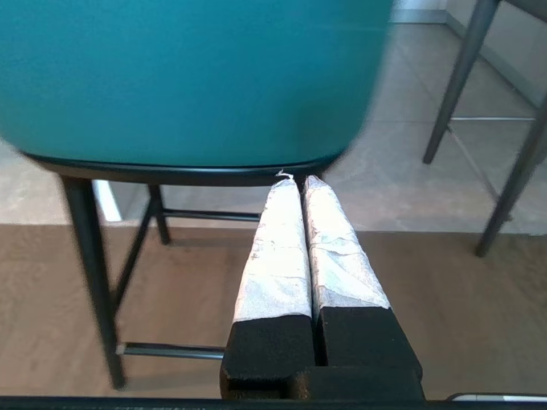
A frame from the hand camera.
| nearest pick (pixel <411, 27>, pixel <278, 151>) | Pixel <278, 151>. |
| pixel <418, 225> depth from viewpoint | 104.8 centimetres. |
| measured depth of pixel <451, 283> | 90.4 centimetres. |
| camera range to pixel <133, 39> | 22.8 centimetres. |
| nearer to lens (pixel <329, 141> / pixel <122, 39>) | Pixel <122, 39>. |
